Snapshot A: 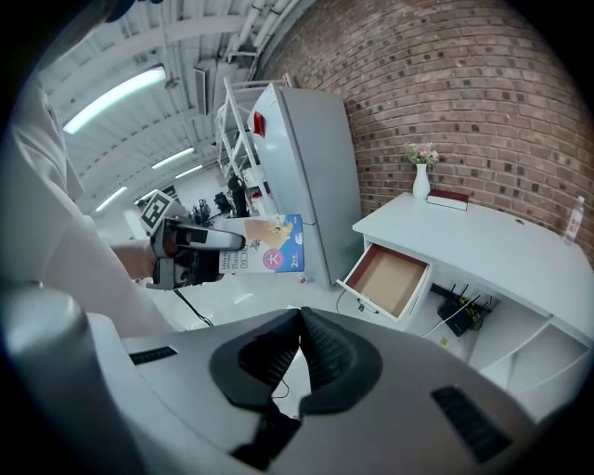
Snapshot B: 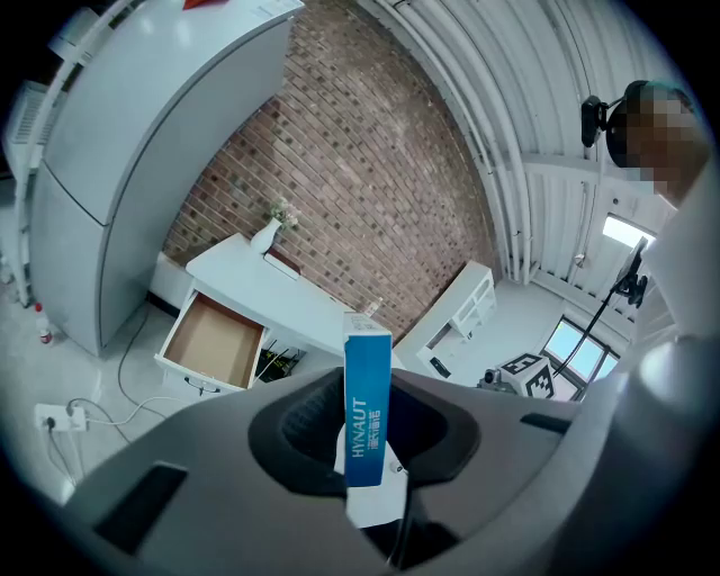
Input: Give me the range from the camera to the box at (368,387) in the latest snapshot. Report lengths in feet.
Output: 0.3 feet
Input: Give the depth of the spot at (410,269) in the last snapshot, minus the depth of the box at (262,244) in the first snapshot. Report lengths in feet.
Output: 4.6 feet
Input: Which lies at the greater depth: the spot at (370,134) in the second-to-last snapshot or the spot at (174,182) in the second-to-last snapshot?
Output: The spot at (174,182) in the second-to-last snapshot
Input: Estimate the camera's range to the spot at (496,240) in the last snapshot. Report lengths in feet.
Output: 6.8 feet
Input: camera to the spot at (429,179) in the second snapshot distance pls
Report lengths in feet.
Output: 4.1 feet
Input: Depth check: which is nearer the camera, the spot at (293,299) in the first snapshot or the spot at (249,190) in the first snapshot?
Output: The spot at (293,299) in the first snapshot
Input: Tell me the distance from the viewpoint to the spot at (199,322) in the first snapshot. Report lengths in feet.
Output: 4.3 feet
